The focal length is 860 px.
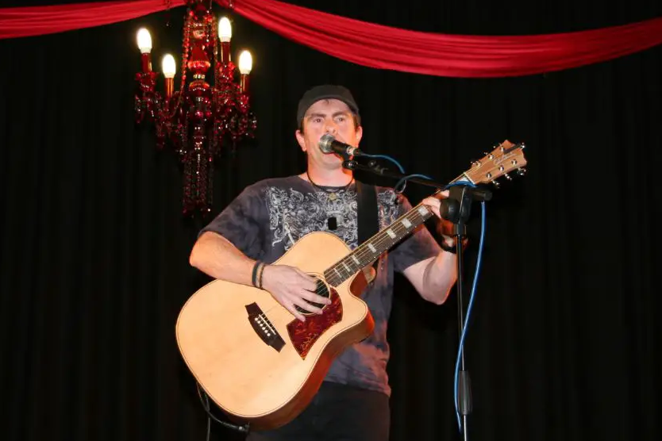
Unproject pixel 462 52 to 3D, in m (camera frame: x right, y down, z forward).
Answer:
(0.74, -0.95, 4.85)

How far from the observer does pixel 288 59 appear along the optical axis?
5.06 m

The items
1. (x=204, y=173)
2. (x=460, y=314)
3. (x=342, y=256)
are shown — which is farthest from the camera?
(x=204, y=173)

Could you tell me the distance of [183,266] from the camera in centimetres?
481

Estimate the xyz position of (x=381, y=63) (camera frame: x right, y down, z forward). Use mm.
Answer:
(284, -889, 4823)

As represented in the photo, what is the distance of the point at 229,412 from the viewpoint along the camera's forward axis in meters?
2.61

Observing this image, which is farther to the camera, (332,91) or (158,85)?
(158,85)

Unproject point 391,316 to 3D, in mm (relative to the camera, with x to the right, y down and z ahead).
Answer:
(341, 538, 4848)

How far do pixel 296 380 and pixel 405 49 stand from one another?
8.88 feet

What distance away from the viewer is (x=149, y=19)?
5.00m

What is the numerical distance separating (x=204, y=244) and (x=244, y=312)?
0.89 feet

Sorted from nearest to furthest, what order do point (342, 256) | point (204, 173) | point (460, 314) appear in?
point (460, 314)
point (342, 256)
point (204, 173)

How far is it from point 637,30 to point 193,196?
2727 mm

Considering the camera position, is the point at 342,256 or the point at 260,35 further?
the point at 260,35

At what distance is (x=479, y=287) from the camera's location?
16.3ft

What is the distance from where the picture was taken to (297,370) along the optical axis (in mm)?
2611

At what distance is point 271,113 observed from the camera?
4993 mm

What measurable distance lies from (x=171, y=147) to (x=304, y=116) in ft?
6.41

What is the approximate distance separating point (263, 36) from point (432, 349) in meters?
2.07

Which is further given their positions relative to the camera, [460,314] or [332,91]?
[332,91]

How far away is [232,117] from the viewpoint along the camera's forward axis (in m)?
4.40

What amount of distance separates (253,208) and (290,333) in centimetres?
49

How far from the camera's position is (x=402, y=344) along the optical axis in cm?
480
